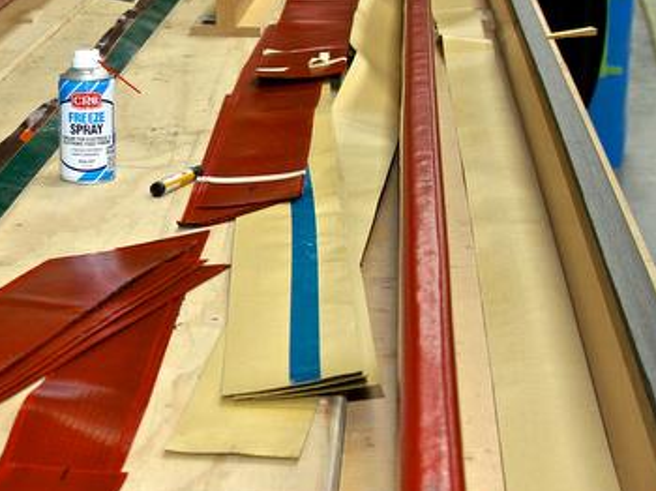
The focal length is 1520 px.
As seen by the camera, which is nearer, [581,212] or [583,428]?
[583,428]

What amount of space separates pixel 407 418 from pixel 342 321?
1.13 ft

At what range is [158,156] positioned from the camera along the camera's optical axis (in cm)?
222

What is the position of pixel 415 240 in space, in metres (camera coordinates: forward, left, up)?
(1.58, -0.09, 0.00)

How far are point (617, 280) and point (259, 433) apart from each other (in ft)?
1.23

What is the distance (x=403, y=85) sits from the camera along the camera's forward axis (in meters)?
2.33

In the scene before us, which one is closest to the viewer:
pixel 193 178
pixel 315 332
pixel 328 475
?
pixel 328 475

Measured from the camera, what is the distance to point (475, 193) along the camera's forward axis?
6.73ft

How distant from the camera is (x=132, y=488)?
50.1 inches

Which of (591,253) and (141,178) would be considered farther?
(141,178)

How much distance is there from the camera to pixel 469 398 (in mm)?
1476

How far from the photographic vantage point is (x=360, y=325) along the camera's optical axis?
1.53 metres

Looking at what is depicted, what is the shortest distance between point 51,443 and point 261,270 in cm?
42

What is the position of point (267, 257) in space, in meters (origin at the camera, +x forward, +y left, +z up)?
(1.74, 0.07, -0.01)

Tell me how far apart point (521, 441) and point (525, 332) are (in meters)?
0.23

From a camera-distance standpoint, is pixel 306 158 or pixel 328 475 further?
pixel 306 158

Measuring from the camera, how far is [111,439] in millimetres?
1348

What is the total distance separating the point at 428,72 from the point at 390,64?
39 centimetres

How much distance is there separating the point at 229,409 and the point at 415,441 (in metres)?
0.29

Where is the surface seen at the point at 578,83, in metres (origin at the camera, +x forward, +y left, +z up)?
(4.17, -0.68, 0.44)

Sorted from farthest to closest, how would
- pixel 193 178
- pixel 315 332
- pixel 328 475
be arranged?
pixel 193 178, pixel 315 332, pixel 328 475

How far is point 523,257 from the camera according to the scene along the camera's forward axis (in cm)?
183

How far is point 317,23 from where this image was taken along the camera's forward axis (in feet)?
9.61
